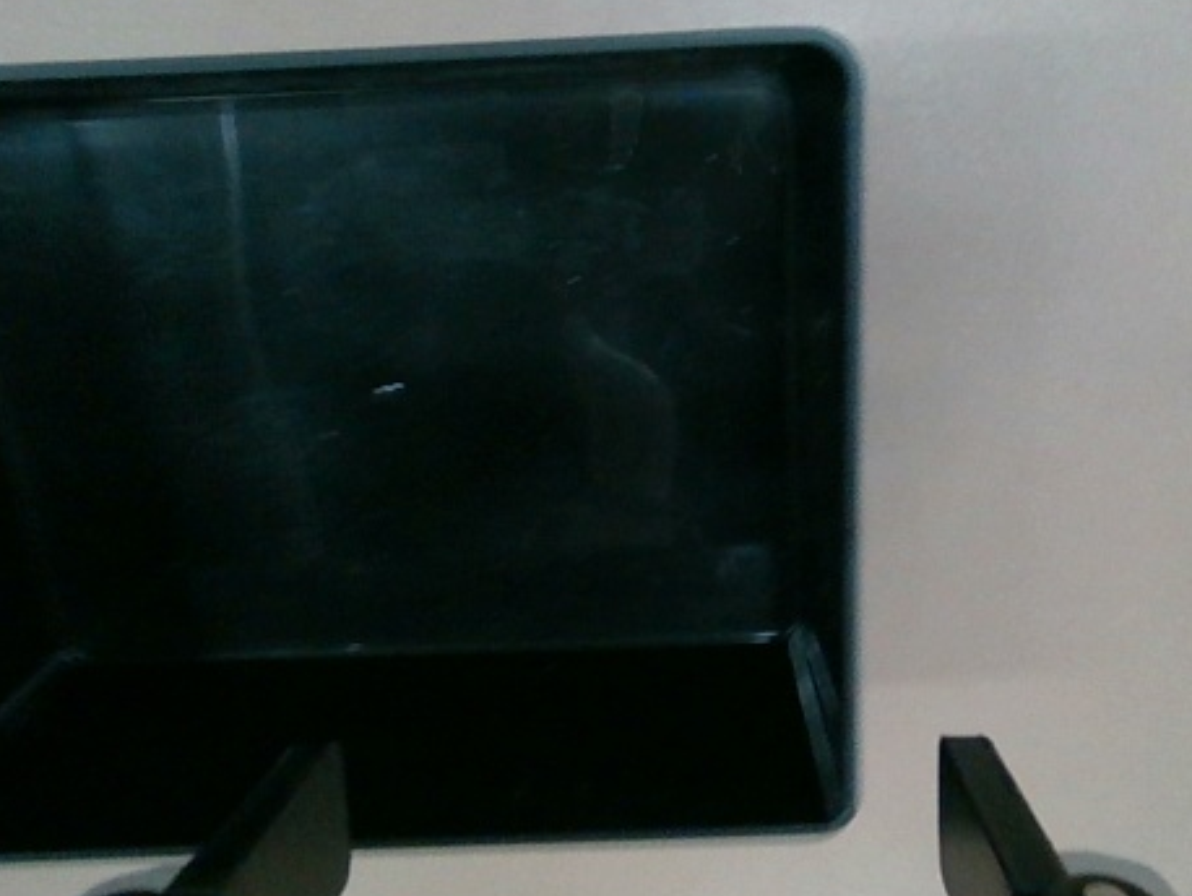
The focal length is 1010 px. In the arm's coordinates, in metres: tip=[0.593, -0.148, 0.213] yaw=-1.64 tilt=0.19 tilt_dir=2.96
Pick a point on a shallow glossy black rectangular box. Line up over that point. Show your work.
Shallow glossy black rectangular box: pixel (376, 402)
Going straight down, the gripper lands at: (687, 371)
Offset right in the image: about -0.117 m
Offset up in the image: about -0.012 m
Image right, in the arm's axes = (cos(yaw), sin(yaw)) = (cos(-1.64), sin(-1.64)) = (-0.069, -0.998)
Image up, in the arm's axes = (-sin(yaw), cos(yaw)) = (0.998, -0.069)
Move = offset right * image right + offset up * image up = -0.117 * (-0.069, -0.998) + (-0.012) * (0.998, -0.069) = (-0.004, 0.118) m
Target = tip + move = (0.593, -0.148) + (-0.004, 0.118) = (0.589, -0.030) m
Length of the move = sqrt((-0.004)^2 + 0.118^2) = 0.118 m
Already lined up (within 0.02 m)? 0.118 >= 0.02, so no
